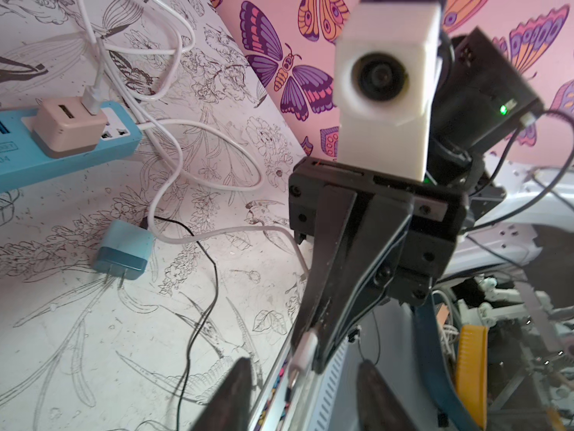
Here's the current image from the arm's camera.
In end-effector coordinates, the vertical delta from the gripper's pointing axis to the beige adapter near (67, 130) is 2.3 inches up.
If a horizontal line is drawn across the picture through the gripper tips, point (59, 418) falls below it.
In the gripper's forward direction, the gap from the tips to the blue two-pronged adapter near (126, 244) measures 6.2 inches.
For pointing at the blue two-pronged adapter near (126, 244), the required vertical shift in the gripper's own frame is down.
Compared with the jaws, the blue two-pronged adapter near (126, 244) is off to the left.
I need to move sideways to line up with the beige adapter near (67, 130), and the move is 7.6 inches to the left.
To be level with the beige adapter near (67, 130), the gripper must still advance 6.3 inches.
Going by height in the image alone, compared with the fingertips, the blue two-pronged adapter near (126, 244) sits higher.
